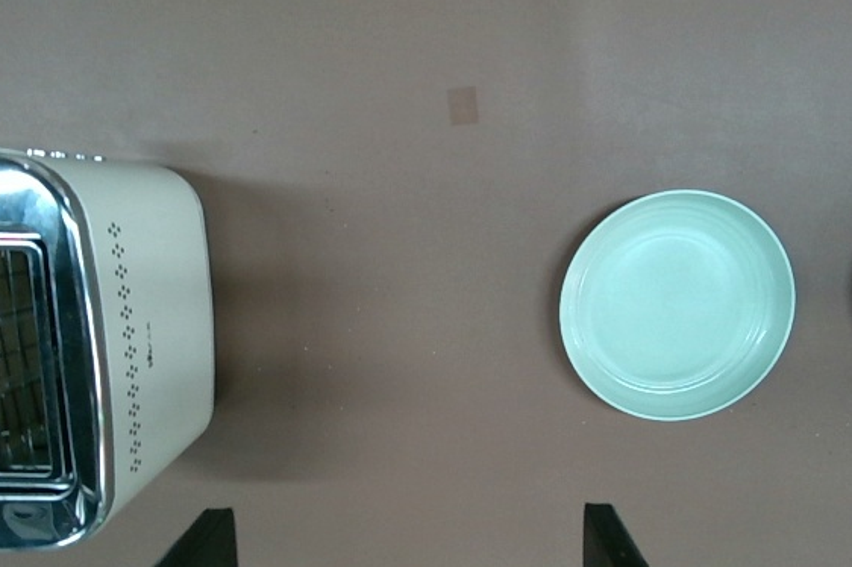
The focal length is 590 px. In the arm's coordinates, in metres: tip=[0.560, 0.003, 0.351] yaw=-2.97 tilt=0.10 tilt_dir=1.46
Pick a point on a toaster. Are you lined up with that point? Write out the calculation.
Toaster: pixel (87, 306)
Where the gripper would land: (450, 293)
Offset right in the image ≈ -0.205 m
Offset up in the image ≈ 0.028 m, after correcting for the viewing angle (in raw pixels, the point is below the landing spot)
Image right, in the arm's axes = (cos(yaw), sin(yaw)) = (cos(-2.97), sin(-2.97)) = (-0.985, -0.171)
Image up, in the arm's axes = (-sin(yaw), cos(yaw)) = (0.171, -0.985)
Move = offset right × image right + offset up × image up = -0.205 × (-0.985, -0.171) + 0.028 × (0.171, -0.985) = (0.207, 0.007) m
Target = tip + move = (0.560, 0.003) + (0.207, 0.007) = (0.767, 0.010) m
Distance to move = √(0.207² + 0.007²) = 0.207 m
Lined up (within 0.02 m)? 0.207 ≥ 0.02, so no
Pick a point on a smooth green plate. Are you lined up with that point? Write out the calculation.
Smooth green plate: pixel (679, 291)
Where the gripper would land: (450, 293)
Offset right in the image ≈ 0.199 m
Offset up in the image ≈ -0.002 m
Image right, in the arm's axes = (cos(yaw), sin(yaw)) = (cos(-2.97), sin(-2.97)) = (-0.985, -0.171)
Image up, in the arm's axes = (-sin(yaw), cos(yaw)) = (0.171, -0.985)
Move = offset right × image right + offset up × image up = 0.199 × (-0.985, -0.171) + (-0.002) × (0.171, -0.985) = (-0.196, -0.032) m
Target = tip + move = (0.560, 0.003) + (-0.196, -0.032) = (0.364, -0.029) m
Distance to move = √((-0.196)² + (-0.032)²) = 0.199 m
Lined up (within 0.02 m)? 0.199 ≥ 0.02, so no
